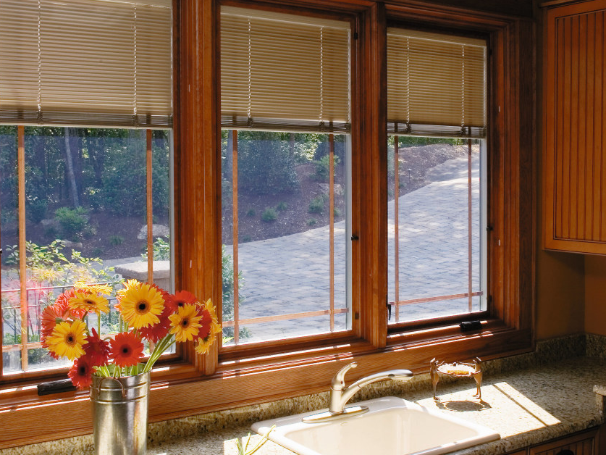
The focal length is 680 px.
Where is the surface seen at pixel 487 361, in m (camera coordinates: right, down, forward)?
(0.77, 0.56, 2.84)

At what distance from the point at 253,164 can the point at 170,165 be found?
11.8 inches

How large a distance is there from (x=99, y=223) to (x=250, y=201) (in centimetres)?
52

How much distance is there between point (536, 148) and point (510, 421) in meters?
1.26

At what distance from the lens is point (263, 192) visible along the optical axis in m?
2.38

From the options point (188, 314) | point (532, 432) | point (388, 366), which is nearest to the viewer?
point (188, 314)

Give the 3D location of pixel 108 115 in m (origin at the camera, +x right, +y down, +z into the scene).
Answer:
(-0.59, -0.34, 2.08)

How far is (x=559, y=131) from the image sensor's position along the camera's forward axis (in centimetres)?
286

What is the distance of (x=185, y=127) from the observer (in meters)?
2.17

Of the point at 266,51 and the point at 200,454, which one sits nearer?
the point at 200,454

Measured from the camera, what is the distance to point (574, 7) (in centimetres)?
277

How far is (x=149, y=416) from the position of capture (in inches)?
81.5

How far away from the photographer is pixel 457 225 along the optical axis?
9.49ft

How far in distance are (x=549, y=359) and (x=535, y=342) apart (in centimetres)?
12

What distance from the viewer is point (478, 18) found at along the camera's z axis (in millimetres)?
2792

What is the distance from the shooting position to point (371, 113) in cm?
253

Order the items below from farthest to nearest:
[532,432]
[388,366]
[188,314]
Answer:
[388,366]
[532,432]
[188,314]

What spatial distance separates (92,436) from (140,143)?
90cm

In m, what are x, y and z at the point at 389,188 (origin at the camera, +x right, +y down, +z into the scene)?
(0.34, -0.15, 2.67)

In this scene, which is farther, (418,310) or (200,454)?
(418,310)

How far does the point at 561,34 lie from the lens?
283cm

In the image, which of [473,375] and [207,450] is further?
[473,375]

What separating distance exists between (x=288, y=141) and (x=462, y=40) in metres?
0.96
